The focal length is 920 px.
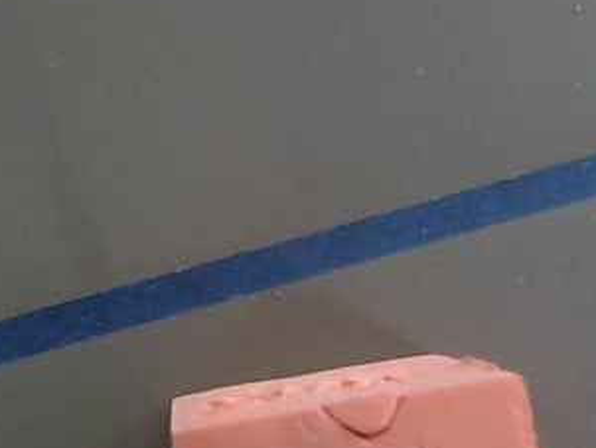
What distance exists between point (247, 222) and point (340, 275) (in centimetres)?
2.5

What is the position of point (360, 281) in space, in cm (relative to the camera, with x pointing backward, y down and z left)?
(-21.7, 1.3, -1.4)

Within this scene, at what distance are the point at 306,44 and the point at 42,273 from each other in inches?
3.26

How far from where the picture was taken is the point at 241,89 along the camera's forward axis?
217mm

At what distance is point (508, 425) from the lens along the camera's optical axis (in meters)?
0.164

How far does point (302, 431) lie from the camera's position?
160 millimetres

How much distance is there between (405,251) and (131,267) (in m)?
0.064

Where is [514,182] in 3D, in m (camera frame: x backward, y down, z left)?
(-0.224, -0.010, -0.051)

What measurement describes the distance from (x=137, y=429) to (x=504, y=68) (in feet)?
0.399

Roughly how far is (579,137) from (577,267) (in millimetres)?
31

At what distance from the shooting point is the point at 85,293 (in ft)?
0.683

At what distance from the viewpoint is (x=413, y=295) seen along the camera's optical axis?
0.716ft

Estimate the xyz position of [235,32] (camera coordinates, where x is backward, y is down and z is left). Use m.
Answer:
(-0.218, -0.046, 0.015)

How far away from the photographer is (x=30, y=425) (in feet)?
0.669

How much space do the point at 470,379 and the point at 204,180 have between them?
7.9 centimetres

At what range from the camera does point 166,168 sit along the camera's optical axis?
0.213m

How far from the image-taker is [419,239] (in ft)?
0.721

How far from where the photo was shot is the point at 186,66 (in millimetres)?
216
